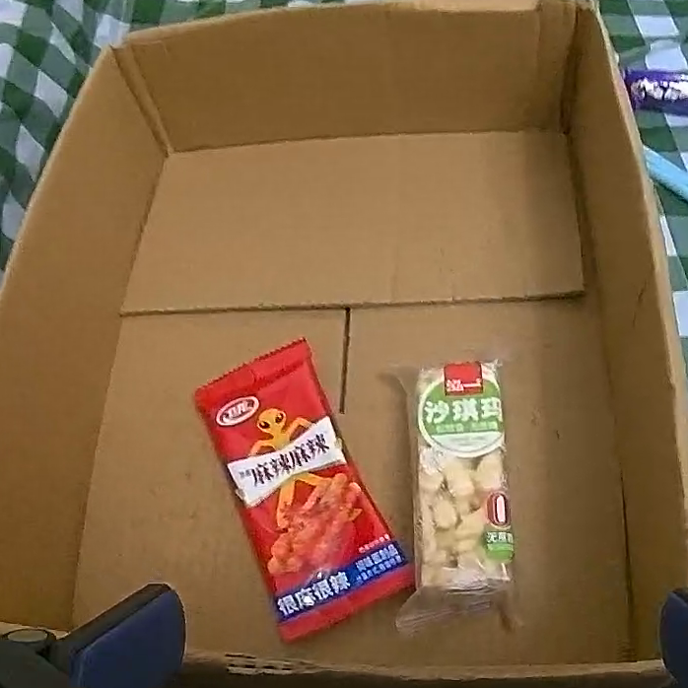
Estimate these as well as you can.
As the camera sees it, on which side, left or right, is the green-labelled nut packet at (463, 492) free to be touched without a sideways swipe also catching the red snack packet at (306, 486)? right
Scanning the image from left to right, is the red snack packet at (306, 486) passed before the green-labelled nut packet at (463, 492)? yes
